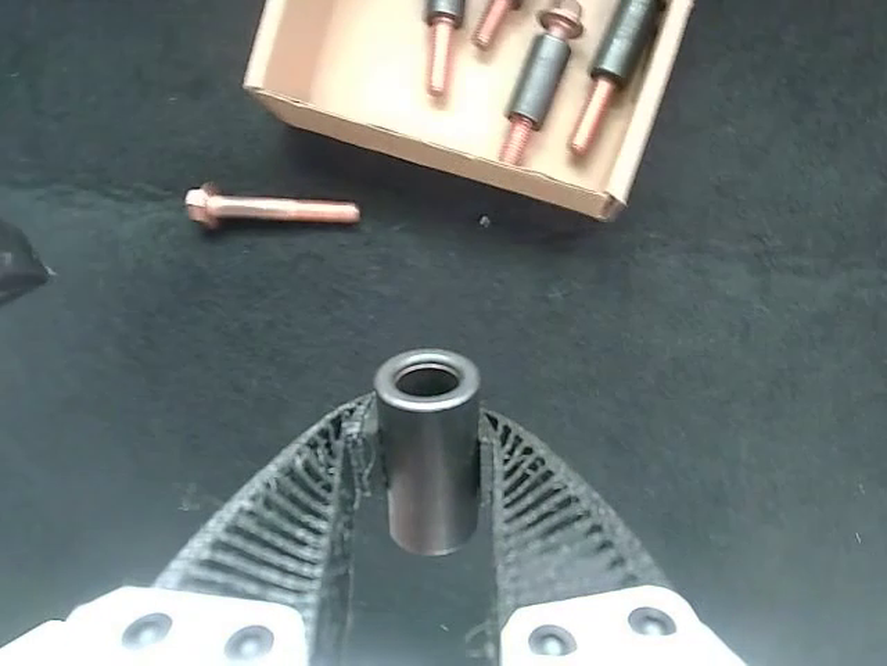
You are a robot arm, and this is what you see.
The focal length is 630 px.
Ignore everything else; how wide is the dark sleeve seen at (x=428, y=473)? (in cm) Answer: 1.9 centimetres
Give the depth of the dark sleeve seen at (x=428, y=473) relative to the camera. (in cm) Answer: 11.8 centimetres
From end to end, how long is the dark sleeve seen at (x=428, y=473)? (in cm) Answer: 4.2 centimetres
